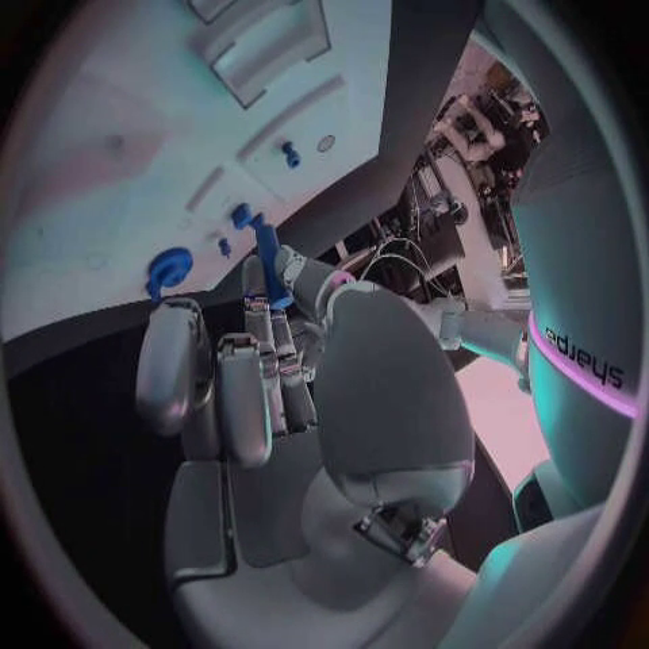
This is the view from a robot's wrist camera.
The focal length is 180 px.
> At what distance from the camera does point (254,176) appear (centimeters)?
16.4
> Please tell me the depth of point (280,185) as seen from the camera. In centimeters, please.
20.3
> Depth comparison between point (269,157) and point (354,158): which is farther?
point (354,158)
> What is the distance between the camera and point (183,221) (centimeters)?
15.3
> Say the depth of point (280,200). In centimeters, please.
23.6
